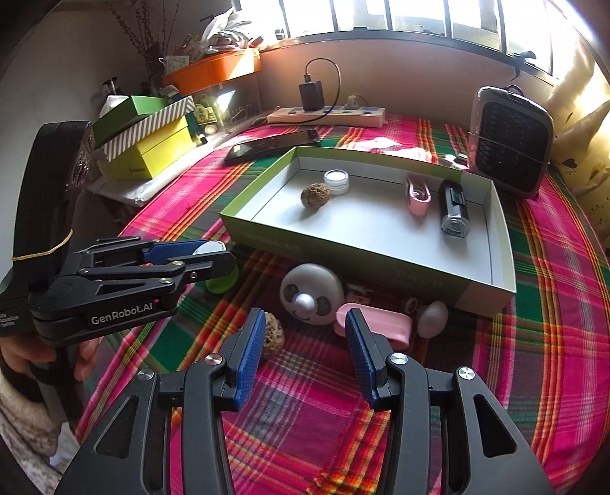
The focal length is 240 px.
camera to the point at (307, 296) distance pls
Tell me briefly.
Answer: The point at (307, 296) sits 147 millimetres from the camera.
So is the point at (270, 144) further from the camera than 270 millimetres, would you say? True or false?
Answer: true
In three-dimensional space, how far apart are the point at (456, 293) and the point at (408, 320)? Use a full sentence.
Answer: In the real scene, the point at (456, 293) and the point at (408, 320) are separated by 40 millimetres, point to point.
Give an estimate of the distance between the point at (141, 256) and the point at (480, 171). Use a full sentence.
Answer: From the point at (141, 256) to the point at (480, 171) it is 380 millimetres.
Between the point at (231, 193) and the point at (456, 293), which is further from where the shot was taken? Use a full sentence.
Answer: For the point at (456, 293) versus the point at (231, 193), the deeper object is the point at (231, 193).
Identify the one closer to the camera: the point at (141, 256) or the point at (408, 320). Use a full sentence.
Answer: Checking the point at (141, 256) against the point at (408, 320), the one with less depth is the point at (408, 320).
